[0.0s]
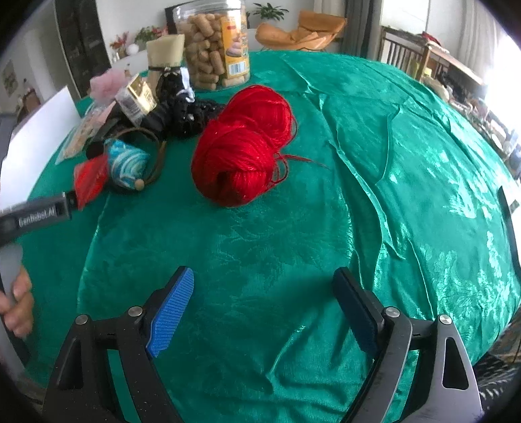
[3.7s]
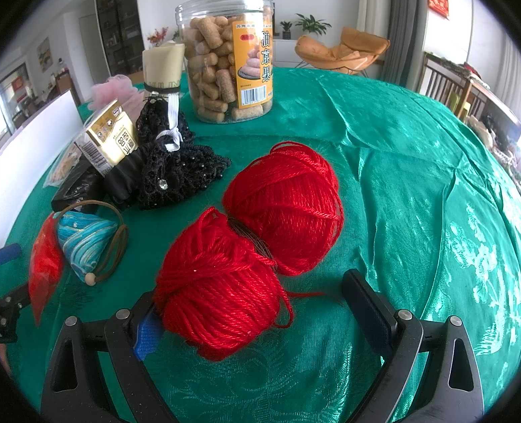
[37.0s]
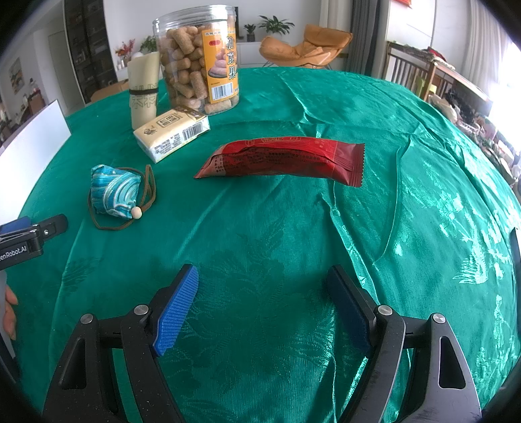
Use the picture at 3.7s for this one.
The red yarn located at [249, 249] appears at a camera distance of 7.8 centimetres.
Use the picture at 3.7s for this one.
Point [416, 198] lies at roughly 14.3 centimetres from the camera.
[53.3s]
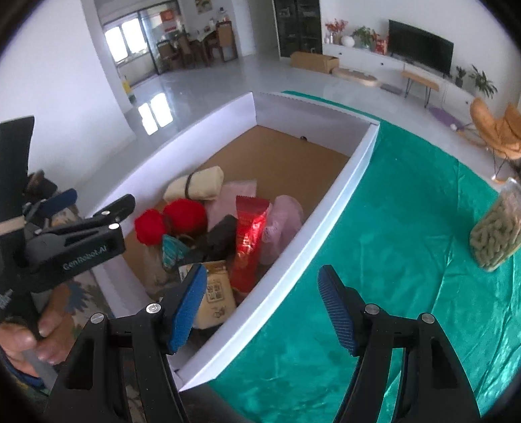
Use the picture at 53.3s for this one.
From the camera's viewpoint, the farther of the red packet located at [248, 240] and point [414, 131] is point [414, 131].
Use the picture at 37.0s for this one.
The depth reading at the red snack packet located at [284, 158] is 13.1 centimetres.
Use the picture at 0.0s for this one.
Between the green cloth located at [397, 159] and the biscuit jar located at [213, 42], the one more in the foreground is the green cloth.
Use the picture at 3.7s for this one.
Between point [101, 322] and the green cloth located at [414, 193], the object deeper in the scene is the green cloth located at [414, 193].
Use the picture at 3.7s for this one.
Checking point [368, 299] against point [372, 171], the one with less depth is point [368, 299].
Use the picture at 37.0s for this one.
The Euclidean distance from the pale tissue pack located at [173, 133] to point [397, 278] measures 22.4 centimetres.
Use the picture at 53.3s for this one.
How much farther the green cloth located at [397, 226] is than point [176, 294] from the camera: 21.9 centimetres.
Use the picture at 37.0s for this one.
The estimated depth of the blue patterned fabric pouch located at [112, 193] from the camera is 12.5 centimetres.
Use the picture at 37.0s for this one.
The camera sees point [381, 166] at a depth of 17.7 centimetres.
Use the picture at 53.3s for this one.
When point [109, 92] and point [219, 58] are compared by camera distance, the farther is point [219, 58].
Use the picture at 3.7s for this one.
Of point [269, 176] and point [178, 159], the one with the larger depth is point [178, 159].
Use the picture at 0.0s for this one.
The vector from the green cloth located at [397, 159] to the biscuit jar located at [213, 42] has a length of 26.9 centimetres.
